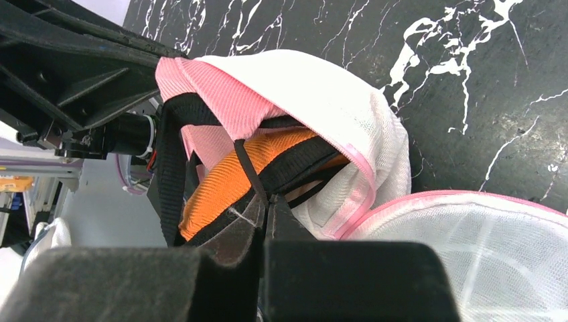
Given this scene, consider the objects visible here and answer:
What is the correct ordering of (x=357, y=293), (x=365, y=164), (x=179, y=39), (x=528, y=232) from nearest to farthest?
1. (x=357, y=293)
2. (x=365, y=164)
3. (x=528, y=232)
4. (x=179, y=39)

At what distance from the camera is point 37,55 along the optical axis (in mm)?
159

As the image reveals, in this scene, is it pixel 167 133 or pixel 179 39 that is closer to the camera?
pixel 167 133

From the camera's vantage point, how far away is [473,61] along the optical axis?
18.8cm

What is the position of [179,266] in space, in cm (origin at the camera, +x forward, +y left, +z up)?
(3.2, 1.2, -1.1)

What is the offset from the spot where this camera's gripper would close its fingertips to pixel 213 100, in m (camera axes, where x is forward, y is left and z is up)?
(0.000, 0.029, 0.050)

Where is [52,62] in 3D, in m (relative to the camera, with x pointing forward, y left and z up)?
(0.164, 0.133, 0.058)

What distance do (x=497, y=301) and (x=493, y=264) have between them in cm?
2.0

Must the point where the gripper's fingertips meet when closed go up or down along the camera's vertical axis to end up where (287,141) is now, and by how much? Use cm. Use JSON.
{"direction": "up", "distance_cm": 2.9}

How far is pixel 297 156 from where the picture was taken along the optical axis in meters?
0.144

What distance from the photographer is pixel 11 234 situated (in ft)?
3.819

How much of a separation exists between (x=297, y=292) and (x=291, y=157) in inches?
4.54

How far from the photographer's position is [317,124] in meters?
0.131

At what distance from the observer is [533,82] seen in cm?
16.7

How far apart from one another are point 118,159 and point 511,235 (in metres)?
0.567

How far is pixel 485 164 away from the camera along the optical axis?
0.178 metres

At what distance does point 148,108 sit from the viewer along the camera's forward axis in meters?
0.467

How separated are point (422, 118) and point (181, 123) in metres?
0.162

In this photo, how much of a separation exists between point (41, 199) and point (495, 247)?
996 mm

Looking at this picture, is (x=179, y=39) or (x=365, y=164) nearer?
(x=365, y=164)

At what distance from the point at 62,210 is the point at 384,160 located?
2.790 feet

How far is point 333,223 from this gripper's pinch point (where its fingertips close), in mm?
40

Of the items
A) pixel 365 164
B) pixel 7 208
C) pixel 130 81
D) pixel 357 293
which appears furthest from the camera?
pixel 7 208

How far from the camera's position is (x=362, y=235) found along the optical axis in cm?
16.5

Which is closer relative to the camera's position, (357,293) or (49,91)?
(357,293)

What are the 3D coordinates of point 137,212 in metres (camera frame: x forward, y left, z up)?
(0.467, 0.238, -0.078)

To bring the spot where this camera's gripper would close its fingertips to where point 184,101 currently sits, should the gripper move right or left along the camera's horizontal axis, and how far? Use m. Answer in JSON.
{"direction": "left", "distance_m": 0.048}
